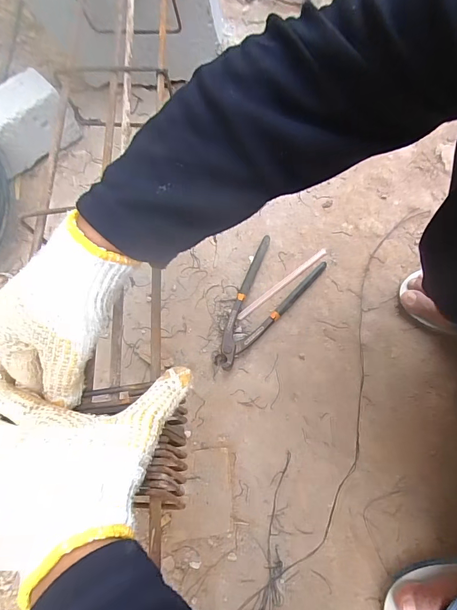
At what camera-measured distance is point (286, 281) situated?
1.795ft

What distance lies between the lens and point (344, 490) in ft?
1.371

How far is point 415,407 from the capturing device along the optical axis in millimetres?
451

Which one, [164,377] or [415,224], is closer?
[164,377]

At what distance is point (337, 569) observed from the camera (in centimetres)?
38.5

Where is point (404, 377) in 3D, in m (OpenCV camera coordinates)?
(0.250, 0.104, 0.468)

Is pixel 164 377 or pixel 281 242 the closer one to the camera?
pixel 164 377

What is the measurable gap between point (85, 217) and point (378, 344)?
416 mm

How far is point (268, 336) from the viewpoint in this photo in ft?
1.700

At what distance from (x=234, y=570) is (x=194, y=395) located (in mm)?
213

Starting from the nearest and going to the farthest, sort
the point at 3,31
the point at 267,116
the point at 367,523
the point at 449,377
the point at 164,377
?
the point at 267,116, the point at 164,377, the point at 367,523, the point at 449,377, the point at 3,31

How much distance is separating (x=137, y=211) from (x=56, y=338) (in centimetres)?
9.4

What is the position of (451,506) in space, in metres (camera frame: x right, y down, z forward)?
(0.277, 0.250, 0.394)

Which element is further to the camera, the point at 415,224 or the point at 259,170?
the point at 415,224

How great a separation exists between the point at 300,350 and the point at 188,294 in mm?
194

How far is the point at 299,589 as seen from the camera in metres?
0.381

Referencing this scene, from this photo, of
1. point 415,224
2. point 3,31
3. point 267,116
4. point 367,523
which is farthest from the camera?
point 3,31

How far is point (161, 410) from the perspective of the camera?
10.05 inches

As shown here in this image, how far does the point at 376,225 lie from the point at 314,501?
421 millimetres

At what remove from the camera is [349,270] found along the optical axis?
21.30 inches

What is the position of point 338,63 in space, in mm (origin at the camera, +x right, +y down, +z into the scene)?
(63, -133, 204)

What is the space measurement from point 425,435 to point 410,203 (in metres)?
0.371

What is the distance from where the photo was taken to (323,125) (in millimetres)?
218
